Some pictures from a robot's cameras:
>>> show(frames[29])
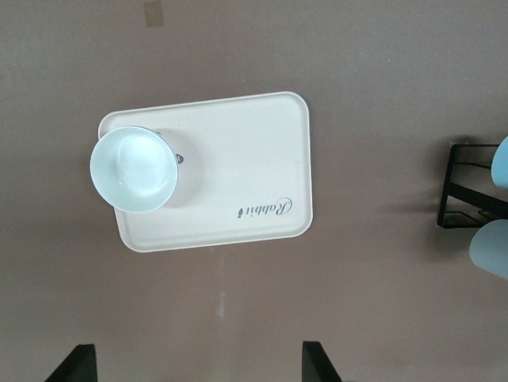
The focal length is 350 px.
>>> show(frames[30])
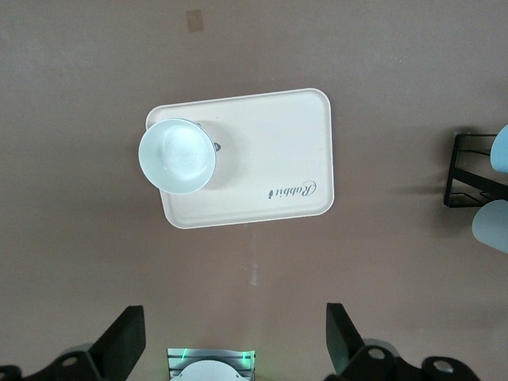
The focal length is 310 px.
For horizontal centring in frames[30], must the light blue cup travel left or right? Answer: right
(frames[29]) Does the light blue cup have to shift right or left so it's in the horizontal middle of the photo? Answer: right
